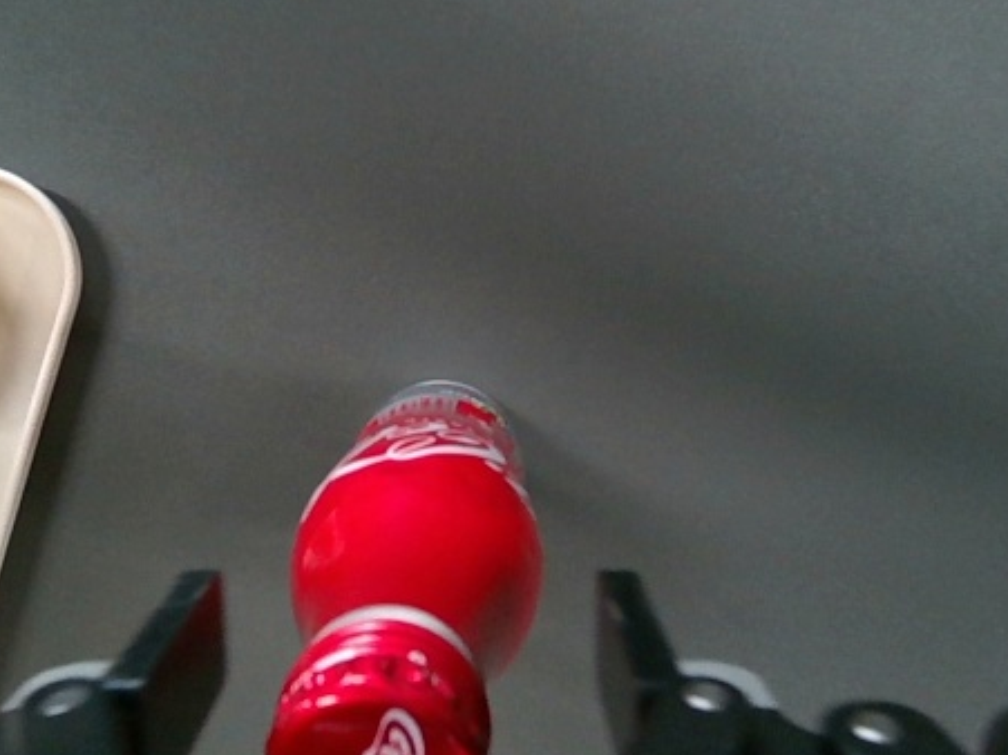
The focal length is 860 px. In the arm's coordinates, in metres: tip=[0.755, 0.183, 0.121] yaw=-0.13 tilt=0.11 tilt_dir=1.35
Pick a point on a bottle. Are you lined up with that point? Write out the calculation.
Bottle: at (407, 631)
Where the gripper would land: (399, 602)
Offset right in the image: about 0.004 m
Offset up in the image: about 0.012 m (as if seen from straight overhead; perspective puts the point's pixel below the landing spot)
Image right, in the arm's axes = (cos(yaw), sin(yaw)) = (cos(-0.13), sin(-0.13)) = (0.992, -0.130)
Image up, in the arm's axes = (-sin(yaw), cos(yaw)) = (0.130, 0.992)
Move = offset right * image right + offset up * image up = 0.004 * (0.992, -0.130) + 0.012 * (0.130, 0.992) = (0.006, 0.011) m
New position = tip + move = (0.755, 0.183) + (0.006, 0.011) = (0.761, 0.194) m
Length of the move = sqrt(0.006^2 + 0.011^2) = 0.013 m
Lined up (within 0.02 m)? 0.013 < 0.02, so yes
